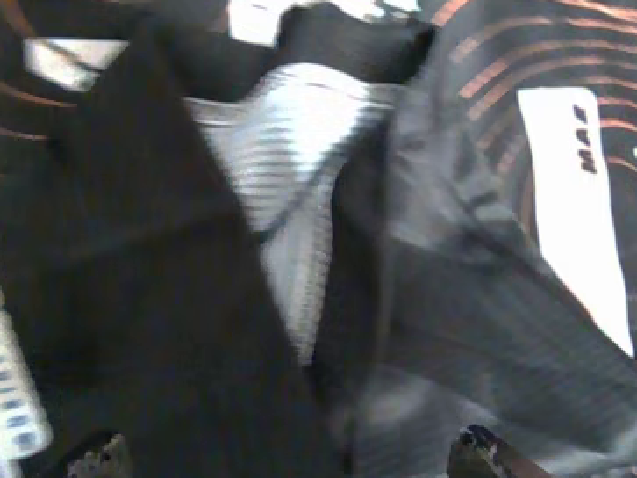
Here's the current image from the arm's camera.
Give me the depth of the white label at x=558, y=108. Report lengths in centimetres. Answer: about 16 cm
